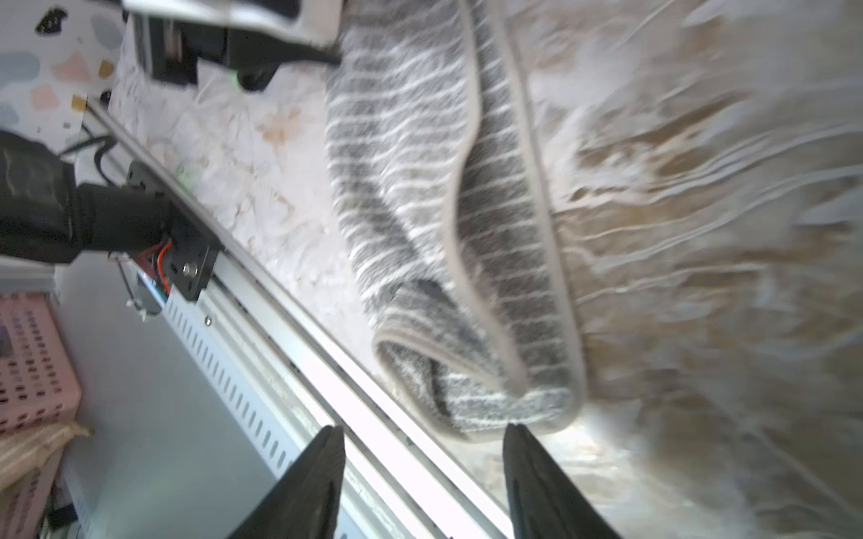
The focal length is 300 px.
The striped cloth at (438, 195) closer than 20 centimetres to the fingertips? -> Yes
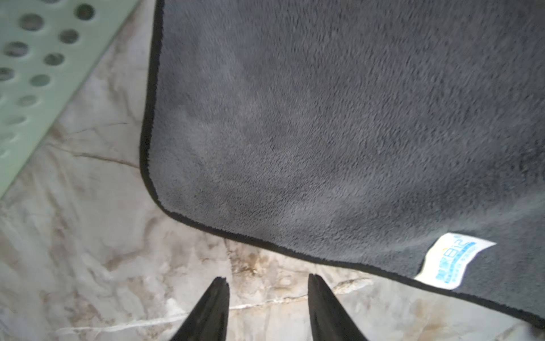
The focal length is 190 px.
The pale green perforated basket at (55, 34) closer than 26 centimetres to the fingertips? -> Yes
